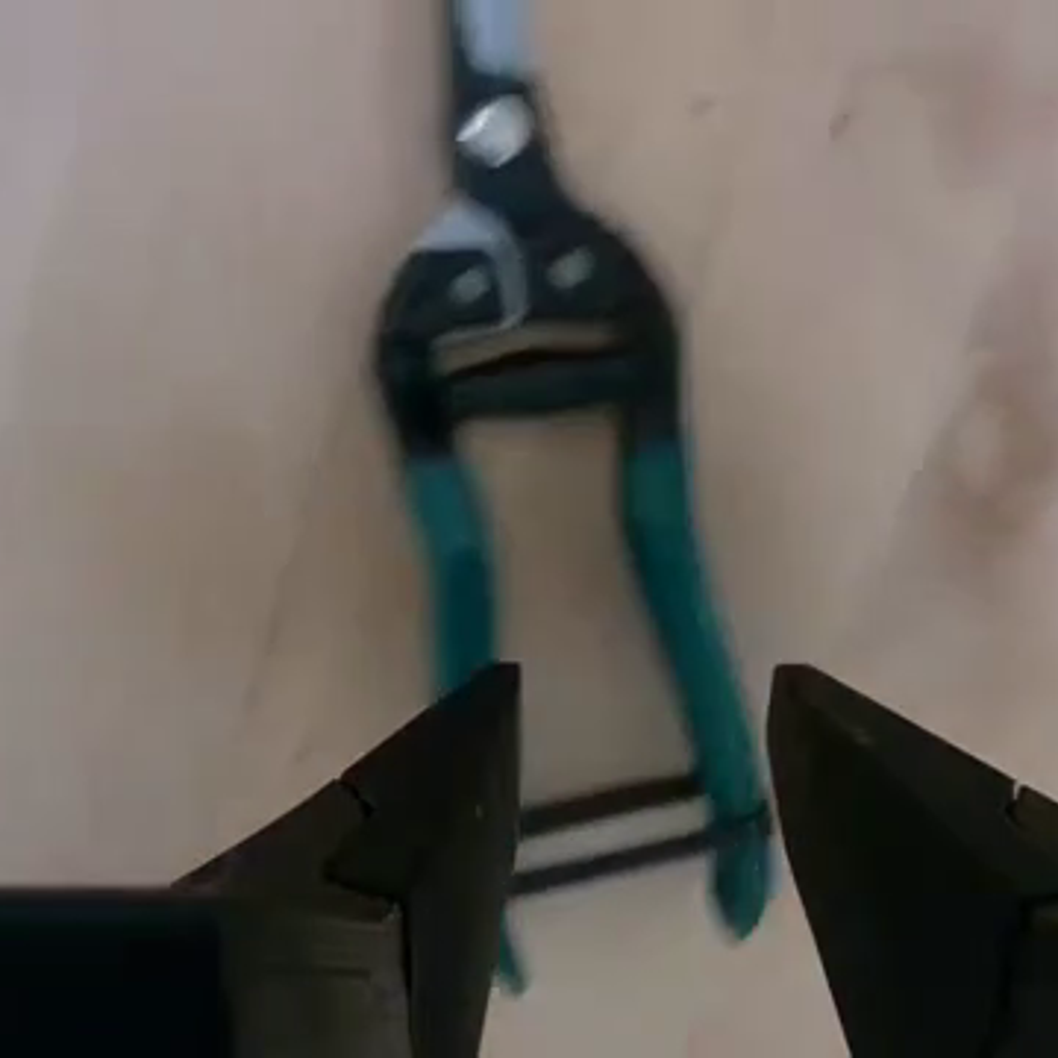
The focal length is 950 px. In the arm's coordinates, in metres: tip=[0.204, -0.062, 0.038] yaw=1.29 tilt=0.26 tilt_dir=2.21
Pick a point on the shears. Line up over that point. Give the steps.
Shears: pixel (656, 524)
Going straight down, the gripper lands at: (563, 603)
Offset right in the image ≈ 0.015 m
Offset up in the image ≈ 0.015 m
Image right, in the arm's axes = (cos(yaw), sin(yaw)) = (cos(1.29), sin(1.29)) = (0.277, 0.961)
Image up, in the arm's axes = (-sin(yaw), cos(yaw)) = (-0.961, 0.277)
Move = offset right * image right + offset up * image up = 0.015 * (0.277, 0.961) + 0.015 * (-0.961, 0.277) = (-0.010, 0.019) m
Target = tip + move = (0.204, -0.062) + (-0.010, 0.019) = (0.194, -0.043) m
Length of the move = sqrt((-0.010)^2 + 0.019^2) = 0.021 m
Lined up to begin with (within 0.02 m)? 0.021 >= 0.02, so no
